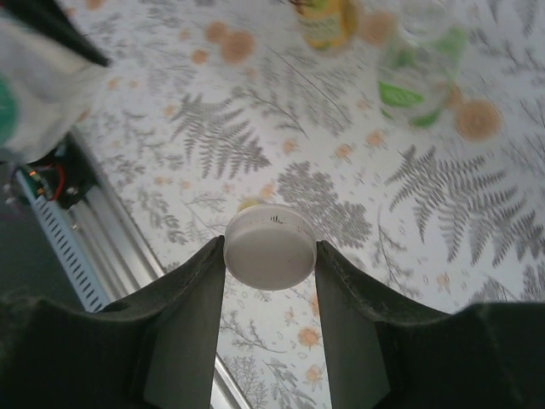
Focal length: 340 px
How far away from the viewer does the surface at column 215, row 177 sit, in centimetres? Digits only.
41.4
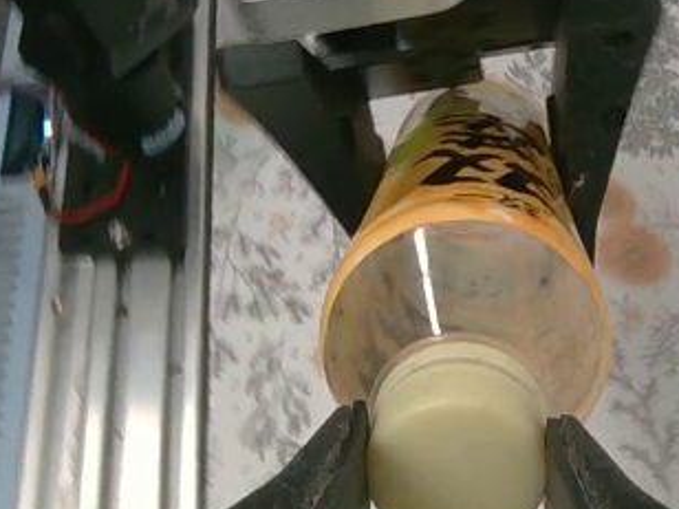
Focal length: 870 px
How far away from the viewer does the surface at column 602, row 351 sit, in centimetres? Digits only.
17.4
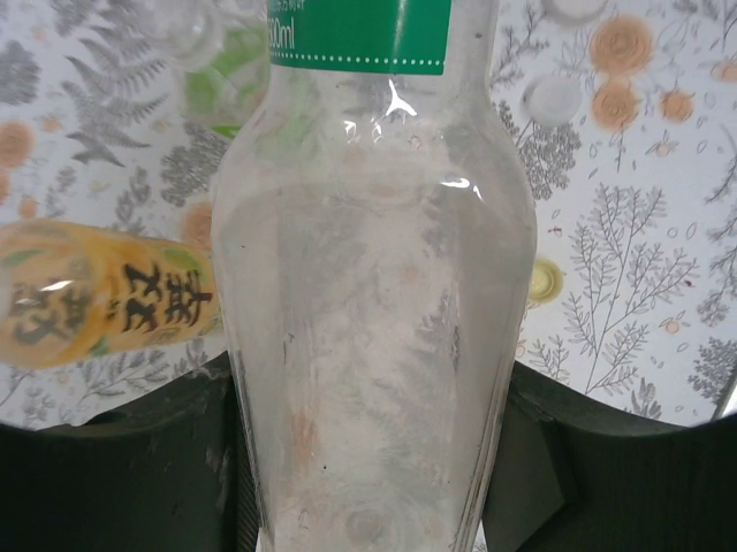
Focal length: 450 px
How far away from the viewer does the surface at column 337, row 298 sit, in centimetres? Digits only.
7.5
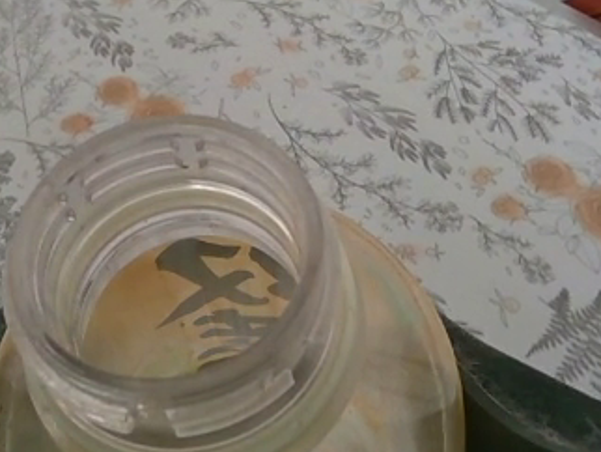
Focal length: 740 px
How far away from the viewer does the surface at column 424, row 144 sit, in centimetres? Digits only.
48.3
